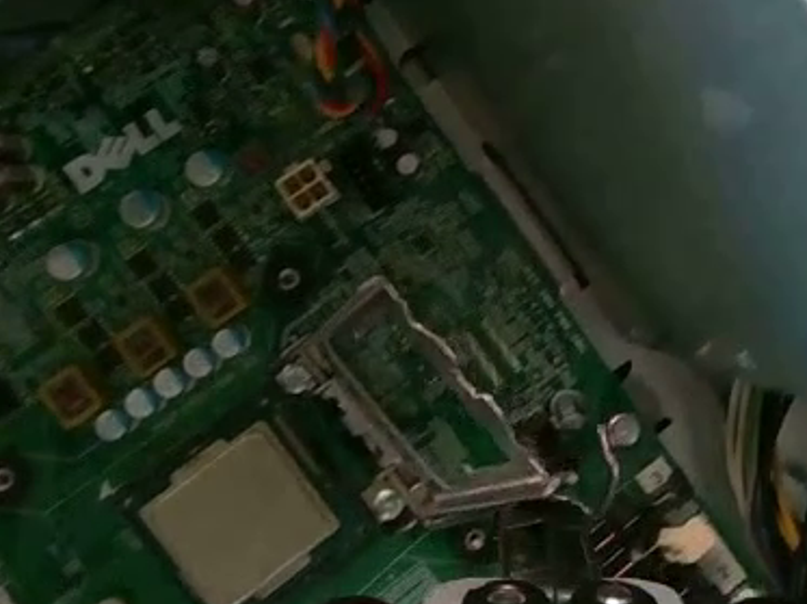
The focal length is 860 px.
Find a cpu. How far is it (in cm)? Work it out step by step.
Pixel: (239, 518)
Endpoints: (176, 565), (306, 472)
Size in the image = sqrt((306 - 176)**2 + (565 - 472)**2) = 160 px
Actual size ~ 3.4 cm
Depth = focal length * actual size / size in the image = 860 * 3.4 / 160 = 18.3 cm
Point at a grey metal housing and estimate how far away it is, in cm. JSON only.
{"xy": [734, 50], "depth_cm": 8.7}
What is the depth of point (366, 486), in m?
0.20
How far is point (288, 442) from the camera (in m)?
0.19
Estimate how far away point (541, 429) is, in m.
0.20
